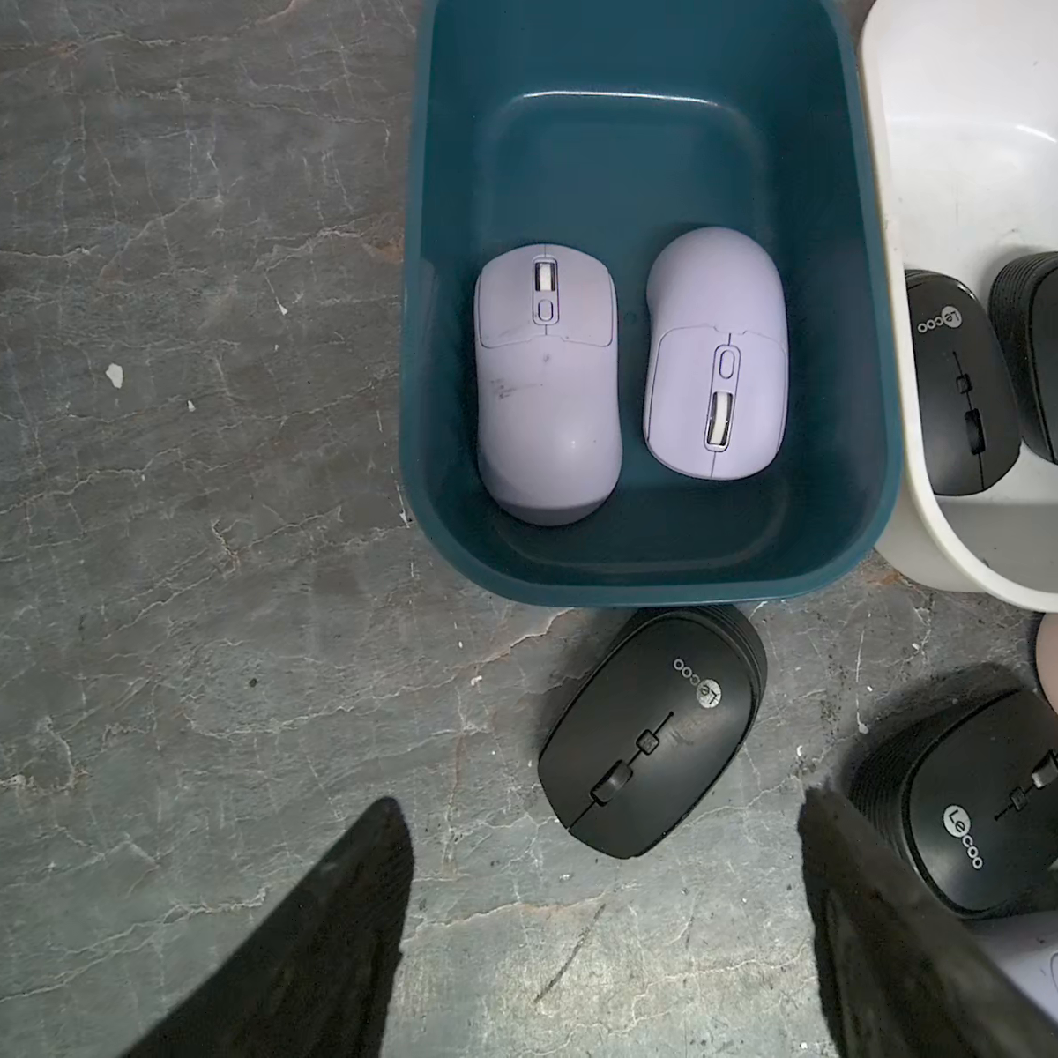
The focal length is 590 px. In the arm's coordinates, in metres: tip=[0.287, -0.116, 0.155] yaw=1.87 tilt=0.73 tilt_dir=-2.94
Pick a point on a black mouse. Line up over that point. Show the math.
Black mouse: pixel (647, 736)
Spot straight below the gripper: (580, 749)
Offset right in the image ≈ 0.023 m
Offset up in the image ≈ 0.004 m
Image right, in the arm's axes = (cos(yaw), sin(yaw)) = (cos(1.87), sin(1.87)) = (-0.295, 0.956)
Image up, in the arm's axes = (-sin(yaw), cos(yaw)) = (-0.956, -0.295)
Move = offset right · image right + offset up · image up = 0.023 · (-0.295, 0.956) + 0.004 · (-0.956, -0.295) = (-0.011, 0.021) m
Target = tip + move = (0.287, -0.116) + (-0.011, 0.021) = (0.276, -0.095) m
Length of the move = √((-0.011)² + 0.021²) = 0.024 m
Lined up to begin with (within 0.02 m)? 0.024 ≥ 0.02, so no
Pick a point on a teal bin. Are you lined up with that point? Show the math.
Teal bin: pixel (612, 126)
Spot straight below the gripper: (580, 749)
Offset right in the image ≈ 0.014 m
Offset up in the image ≈ 0.263 m
Image right, in the arm's axes = (cos(yaw), sin(yaw)) = (cos(1.87), sin(1.87)) = (-0.295, 0.956)
Image up, in the arm's axes = (-sin(yaw), cos(yaw)) = (-0.956, -0.295)
Move = offset right · image right + offset up · image up = 0.014 · (-0.295, 0.956) + 0.263 · (-0.956, -0.295) = (-0.256, -0.064) m
Target = tip + move = (0.287, -0.116) + (-0.256, -0.064) = (0.031, -0.180) m
Length of the move = √((-0.256)² + (-0.064)²) = 0.264 m
Lined up (within 0.02 m)? 0.264 ≥ 0.02, so no
